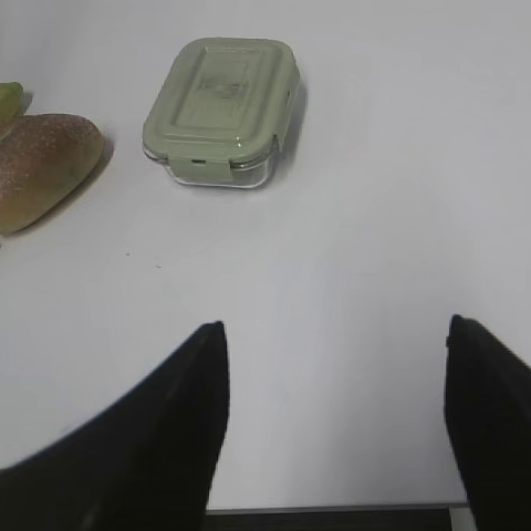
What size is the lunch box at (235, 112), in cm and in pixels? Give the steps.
True span ~ 10.8 cm
Endpoints: (154, 103), (294, 120)
Span in the image = sqrt((294 - 154)**2 + (120 - 103)**2) = 141 px
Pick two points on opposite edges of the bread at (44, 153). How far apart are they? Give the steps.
True span ~ 7.5 cm
Endpoints: (44, 115), (44, 212)
Span in the image = 212 - 115 = 97 px
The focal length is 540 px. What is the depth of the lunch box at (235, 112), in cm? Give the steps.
Depth = focal length * true span / span in the image = 540 * 10.8 / 141 = 41.4 cm
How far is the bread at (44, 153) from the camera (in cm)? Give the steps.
Depth = focal length * true span / span in the image = 540 * 7.5 / 97 = 41.8 cm
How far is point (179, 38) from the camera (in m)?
0.56
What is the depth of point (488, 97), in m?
0.50
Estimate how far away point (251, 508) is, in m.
0.31
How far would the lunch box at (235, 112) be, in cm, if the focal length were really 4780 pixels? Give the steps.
Depth = focal length * true span / span in the image = 4780 * 10.8 / 141 = 366.1 cm
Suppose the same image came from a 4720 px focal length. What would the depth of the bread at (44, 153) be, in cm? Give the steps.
Depth = focal length * true span / span in the image = 4720 * 7.5 / 97 = 364.9 cm
